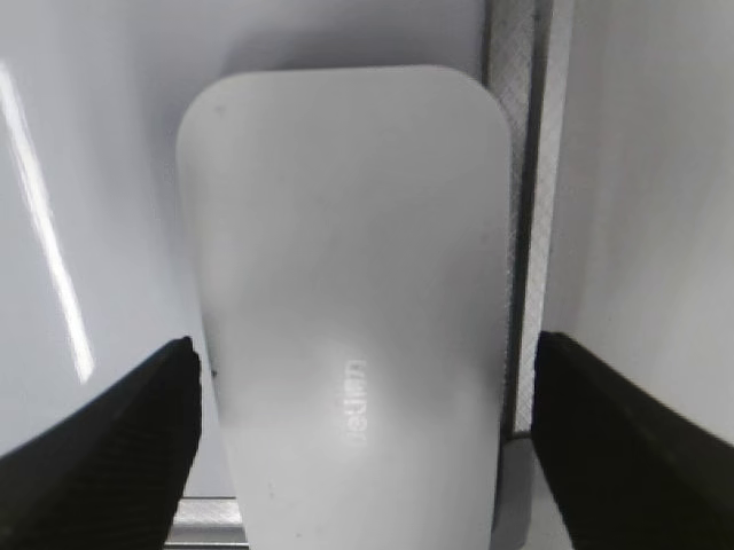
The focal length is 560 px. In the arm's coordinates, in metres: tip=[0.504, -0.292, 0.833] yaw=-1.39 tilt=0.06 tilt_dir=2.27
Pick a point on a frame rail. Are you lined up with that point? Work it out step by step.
Frame rail: pixel (526, 172)
Where the gripper would land: (364, 372)
Gap right in the image ≈ 0.037 m
Gap up in the image ≈ 0.036 m
Image right, in the arm's axes = (cos(yaw), sin(yaw)) = (cos(-1.39), sin(-1.39)) = (0.180, -0.984)
Image up, in the arm's axes = (-sin(yaw), cos(yaw)) = (0.984, 0.180)
Move = gap right · image right + gap up · image up = 0.037 · (0.180, -0.984) + 0.036 · (0.984, 0.180) = (0.042, -0.030) m
New position = tip + move = (0.504, -0.292) + (0.042, -0.030) = (0.546, -0.322) m
Distance to move = √(0.042² + (-0.030)²) = 0.052 m
Lined up (within 0.02 m)? 0.052 ≥ 0.02, so no
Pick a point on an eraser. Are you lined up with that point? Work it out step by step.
Eraser: pixel (350, 309)
Where the gripper would land: (364, 372)
Gap right in the image ≈ -0.002 m
Gap up in the image ≈ 0.015 m
Image right, in the arm's axes = (cos(yaw), sin(yaw)) = (cos(-1.39), sin(-1.39)) = (0.180, -0.984)
Image up, in the arm's axes = (-sin(yaw), cos(yaw)) = (0.984, 0.180)
Move = gap right · image right + gap up · image up = -0.002 · (0.180, -0.984) + 0.015 · (0.984, 0.180) = (0.014, 0.005) m
New position = tip + move = (0.504, -0.292) + (0.014, 0.005) = (0.518, -0.287) m
Distance to move = √(0.014² + 0.005²) = 0.015 m
Lined up (within 0.02 m)? 0.015 < 0.02, so yes
